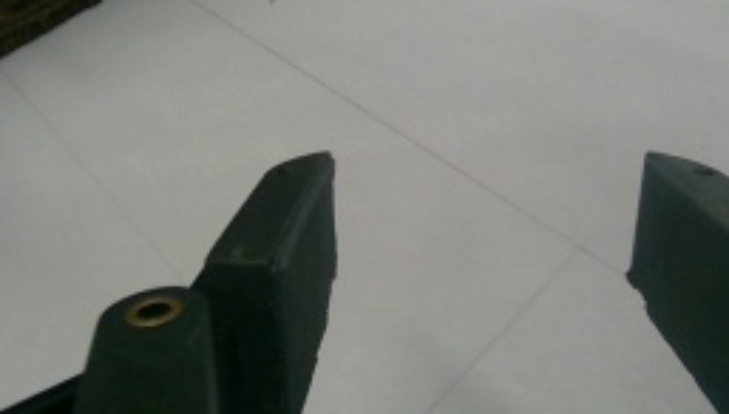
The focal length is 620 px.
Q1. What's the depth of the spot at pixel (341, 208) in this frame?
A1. roughly 218 millimeters

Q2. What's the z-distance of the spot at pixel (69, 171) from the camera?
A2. roughly 265 millimeters

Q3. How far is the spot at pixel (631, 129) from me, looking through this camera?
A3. roughly 207 millimeters

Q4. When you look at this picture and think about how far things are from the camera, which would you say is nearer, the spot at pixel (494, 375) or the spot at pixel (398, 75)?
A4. the spot at pixel (494, 375)

